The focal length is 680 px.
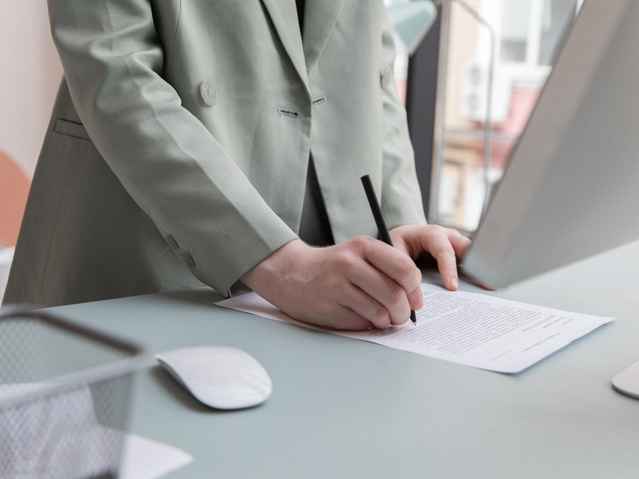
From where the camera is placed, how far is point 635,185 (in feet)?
1.73

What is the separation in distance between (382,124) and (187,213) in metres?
0.49

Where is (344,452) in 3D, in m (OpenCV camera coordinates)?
(0.02, 0.15, 0.47)

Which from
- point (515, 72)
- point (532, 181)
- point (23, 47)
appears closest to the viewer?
point (532, 181)

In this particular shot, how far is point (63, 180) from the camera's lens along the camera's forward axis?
1045 millimetres

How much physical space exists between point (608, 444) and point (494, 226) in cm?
18

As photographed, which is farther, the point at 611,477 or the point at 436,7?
the point at 436,7

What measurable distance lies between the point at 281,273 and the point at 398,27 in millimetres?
1630

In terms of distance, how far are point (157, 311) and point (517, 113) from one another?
618cm

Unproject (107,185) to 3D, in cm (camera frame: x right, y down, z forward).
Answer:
(-31, -8, 101)

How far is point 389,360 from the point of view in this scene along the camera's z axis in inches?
25.7

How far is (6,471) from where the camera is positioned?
1.00 ft

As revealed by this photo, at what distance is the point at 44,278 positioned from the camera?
107cm

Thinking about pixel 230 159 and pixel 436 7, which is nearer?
pixel 230 159

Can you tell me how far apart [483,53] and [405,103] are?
4253 millimetres

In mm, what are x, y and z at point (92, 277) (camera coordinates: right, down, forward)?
(-338, 57, 1019)

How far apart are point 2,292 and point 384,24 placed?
1.50 m

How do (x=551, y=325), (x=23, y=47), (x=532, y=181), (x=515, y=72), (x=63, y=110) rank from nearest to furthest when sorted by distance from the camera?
(x=532, y=181), (x=551, y=325), (x=63, y=110), (x=23, y=47), (x=515, y=72)

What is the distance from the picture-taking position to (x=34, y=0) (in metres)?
3.03

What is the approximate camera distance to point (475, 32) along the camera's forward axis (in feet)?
23.8

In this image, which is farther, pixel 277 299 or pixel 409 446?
pixel 277 299

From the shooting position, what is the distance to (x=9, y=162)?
88.8 inches

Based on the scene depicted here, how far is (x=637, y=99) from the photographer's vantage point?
47cm
